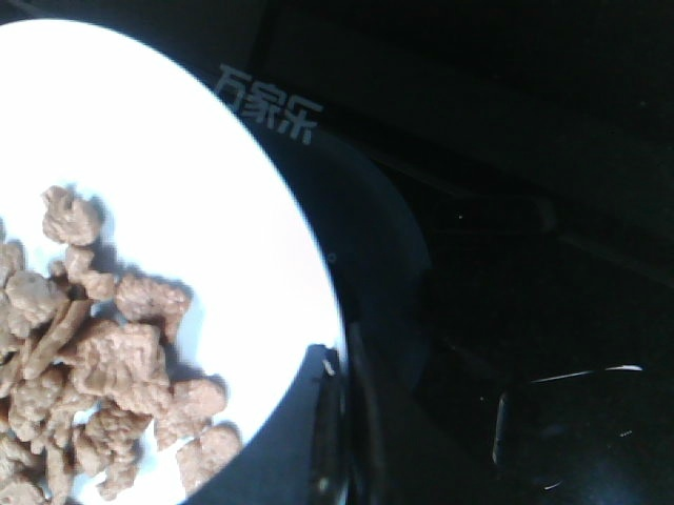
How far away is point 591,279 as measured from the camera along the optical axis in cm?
16.3

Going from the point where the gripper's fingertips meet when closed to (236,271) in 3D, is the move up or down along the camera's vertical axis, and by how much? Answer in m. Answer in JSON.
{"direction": "up", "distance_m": 0.024}

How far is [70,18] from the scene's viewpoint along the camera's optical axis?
22.1cm

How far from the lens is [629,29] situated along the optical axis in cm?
15.9

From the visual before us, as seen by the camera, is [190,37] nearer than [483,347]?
No

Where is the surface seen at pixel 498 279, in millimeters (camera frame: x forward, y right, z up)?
(171, 54, -13)

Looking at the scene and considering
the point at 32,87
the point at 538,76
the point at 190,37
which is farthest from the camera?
the point at 190,37

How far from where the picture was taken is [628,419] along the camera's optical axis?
0.16 metres

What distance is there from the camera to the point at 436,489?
0.06 m

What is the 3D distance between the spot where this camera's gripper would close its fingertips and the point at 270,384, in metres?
0.03

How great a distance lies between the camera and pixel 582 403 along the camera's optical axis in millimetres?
165

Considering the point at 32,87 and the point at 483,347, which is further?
the point at 483,347

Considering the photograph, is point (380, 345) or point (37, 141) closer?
point (37, 141)

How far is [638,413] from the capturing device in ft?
0.53

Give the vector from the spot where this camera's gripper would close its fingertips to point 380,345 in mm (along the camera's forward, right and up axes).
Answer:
(63, 13, -5)

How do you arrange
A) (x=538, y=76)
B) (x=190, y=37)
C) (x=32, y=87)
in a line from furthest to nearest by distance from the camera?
(x=190, y=37)
(x=538, y=76)
(x=32, y=87)

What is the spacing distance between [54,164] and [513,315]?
150 mm

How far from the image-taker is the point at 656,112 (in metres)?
0.16

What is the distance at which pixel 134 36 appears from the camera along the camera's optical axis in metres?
0.21

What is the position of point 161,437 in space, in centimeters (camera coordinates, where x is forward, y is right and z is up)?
(14.7, -4.8, -5.5)

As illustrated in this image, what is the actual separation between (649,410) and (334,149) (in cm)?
12.9

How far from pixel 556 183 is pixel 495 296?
1.60 inches

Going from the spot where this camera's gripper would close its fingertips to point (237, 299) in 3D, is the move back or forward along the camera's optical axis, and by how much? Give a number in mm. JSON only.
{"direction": "forward", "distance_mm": 20}

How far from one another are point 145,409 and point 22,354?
0.134ft

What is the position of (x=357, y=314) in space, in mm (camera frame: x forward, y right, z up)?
(181, 8, -26)

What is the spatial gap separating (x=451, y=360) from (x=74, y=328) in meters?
0.12

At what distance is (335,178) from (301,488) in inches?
5.13
